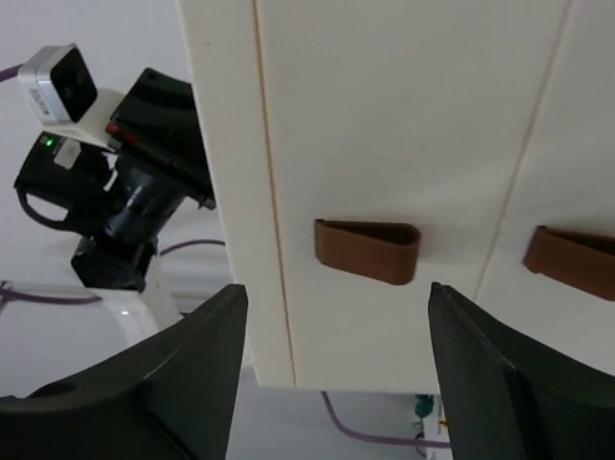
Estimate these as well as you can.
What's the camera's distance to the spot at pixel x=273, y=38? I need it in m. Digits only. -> 0.126
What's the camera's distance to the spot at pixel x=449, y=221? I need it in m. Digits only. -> 0.164
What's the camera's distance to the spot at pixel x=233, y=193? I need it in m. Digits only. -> 0.164
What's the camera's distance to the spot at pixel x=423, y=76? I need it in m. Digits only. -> 0.129
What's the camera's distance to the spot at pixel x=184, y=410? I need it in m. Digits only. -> 0.089
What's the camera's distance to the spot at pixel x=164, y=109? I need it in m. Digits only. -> 0.359
